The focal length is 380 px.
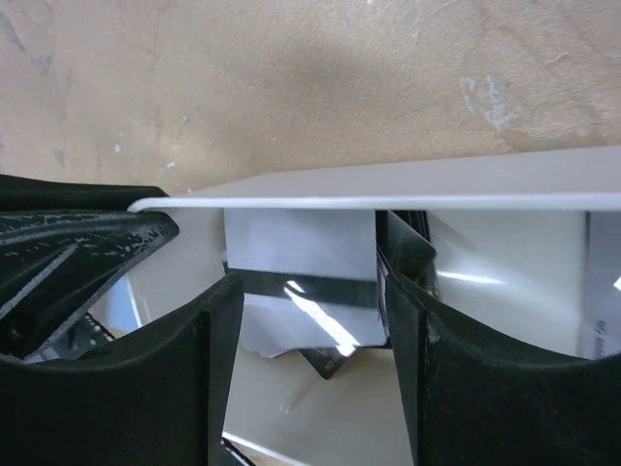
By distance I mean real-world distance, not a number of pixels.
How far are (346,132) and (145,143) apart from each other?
0.149m

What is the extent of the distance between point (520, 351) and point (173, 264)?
0.491 ft

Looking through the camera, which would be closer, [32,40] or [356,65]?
[356,65]

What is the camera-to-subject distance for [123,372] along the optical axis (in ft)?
0.190

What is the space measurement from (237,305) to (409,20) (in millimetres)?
124

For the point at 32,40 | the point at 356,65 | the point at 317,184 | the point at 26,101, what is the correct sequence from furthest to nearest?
1. the point at 26,101
2. the point at 32,40
3. the point at 356,65
4. the point at 317,184

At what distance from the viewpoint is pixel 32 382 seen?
1.73 inches

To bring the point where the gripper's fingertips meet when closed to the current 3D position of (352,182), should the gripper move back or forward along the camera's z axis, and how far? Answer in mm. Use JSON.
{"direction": "back", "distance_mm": 23}

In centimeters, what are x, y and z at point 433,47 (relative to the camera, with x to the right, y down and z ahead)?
(4.4, -7.2, 14.2)

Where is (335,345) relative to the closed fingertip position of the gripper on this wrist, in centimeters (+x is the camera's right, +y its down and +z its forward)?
(1.0, 3.3, 2.4)

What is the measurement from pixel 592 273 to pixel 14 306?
0.710 ft

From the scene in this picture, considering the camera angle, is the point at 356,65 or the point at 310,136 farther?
the point at 310,136

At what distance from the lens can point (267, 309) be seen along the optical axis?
184mm

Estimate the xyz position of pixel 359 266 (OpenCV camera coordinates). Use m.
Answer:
(0.017, 0.012, 0.156)

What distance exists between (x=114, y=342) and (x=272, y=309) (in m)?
0.106

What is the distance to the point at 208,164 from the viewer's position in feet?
0.748

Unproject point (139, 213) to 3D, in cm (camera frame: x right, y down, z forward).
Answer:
(-7.0, -1.0, 14.9)

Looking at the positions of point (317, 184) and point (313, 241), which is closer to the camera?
point (317, 184)

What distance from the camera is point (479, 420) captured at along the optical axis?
6.5cm

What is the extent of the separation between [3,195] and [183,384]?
10.2 centimetres

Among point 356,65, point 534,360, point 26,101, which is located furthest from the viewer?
point 26,101

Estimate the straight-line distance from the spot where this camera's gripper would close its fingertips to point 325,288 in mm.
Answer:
19

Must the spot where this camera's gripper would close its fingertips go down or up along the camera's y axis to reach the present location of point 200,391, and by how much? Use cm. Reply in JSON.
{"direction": "down", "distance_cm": 2.2}

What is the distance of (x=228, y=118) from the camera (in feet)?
0.676

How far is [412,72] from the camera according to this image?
0.489ft

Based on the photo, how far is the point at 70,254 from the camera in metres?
0.140

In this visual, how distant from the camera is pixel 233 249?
183 millimetres
